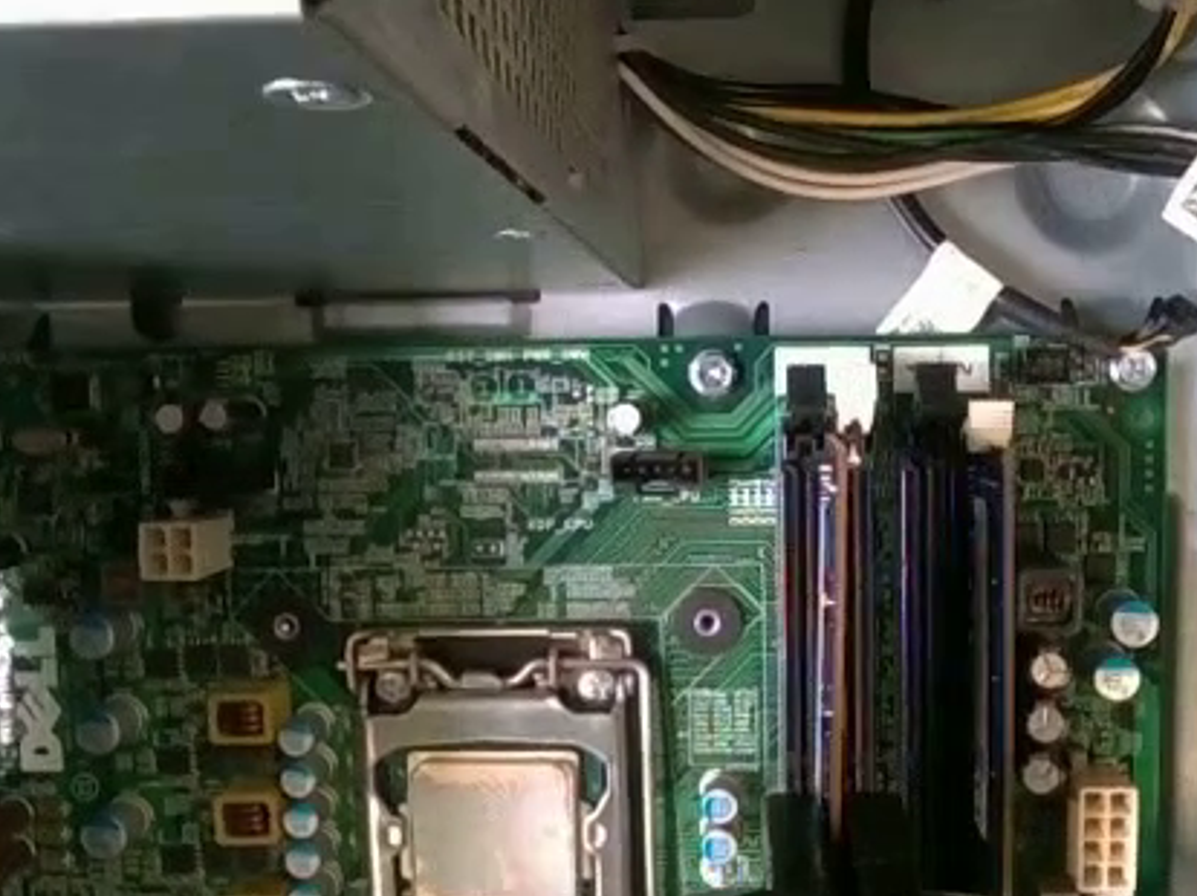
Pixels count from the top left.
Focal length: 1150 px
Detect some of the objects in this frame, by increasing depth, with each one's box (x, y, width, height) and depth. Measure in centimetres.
- black cable: [625, 52, 320, 61]; 18.5 cm
- black cable: [891, 194, 231, 164]; 19.5 cm

